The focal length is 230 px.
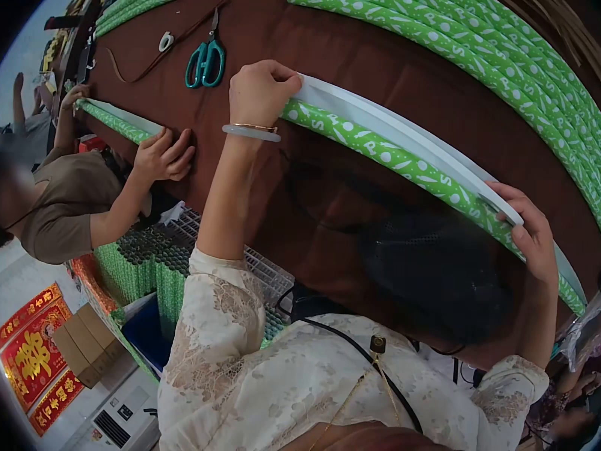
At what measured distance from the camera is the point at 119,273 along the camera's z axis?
0.94 meters

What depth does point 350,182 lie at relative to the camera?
290mm

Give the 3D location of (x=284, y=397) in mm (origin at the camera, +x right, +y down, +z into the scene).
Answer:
(-17, 155, 166)

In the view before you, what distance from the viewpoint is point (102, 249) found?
37.41 inches

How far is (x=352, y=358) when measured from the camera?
0.723ft

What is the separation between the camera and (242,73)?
0.650ft

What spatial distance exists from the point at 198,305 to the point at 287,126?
9.92 inches

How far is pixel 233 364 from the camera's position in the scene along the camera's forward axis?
19.6cm

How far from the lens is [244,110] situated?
0.694ft

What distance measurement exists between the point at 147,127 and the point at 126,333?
1.09 metres

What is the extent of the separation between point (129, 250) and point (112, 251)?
0.17 metres

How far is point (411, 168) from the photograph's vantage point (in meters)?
0.23

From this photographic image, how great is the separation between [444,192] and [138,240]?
1.20 meters

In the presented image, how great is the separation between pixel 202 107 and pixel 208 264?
254 millimetres

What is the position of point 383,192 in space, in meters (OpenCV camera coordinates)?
(0.106, -0.043, 0.280)

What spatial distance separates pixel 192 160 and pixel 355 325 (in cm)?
39.7

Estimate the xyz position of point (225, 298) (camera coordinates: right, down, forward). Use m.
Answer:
(-0.092, 0.089, 0.261)

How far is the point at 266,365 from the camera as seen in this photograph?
0.640 feet
